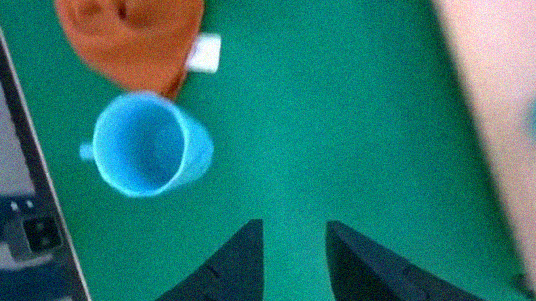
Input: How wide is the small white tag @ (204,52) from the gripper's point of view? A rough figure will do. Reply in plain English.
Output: The small white tag @ (204,52) is approximately 34mm in width.
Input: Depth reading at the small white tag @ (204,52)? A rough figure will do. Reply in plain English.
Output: The distance between the lens and the small white tag @ (204,52) is 388mm.
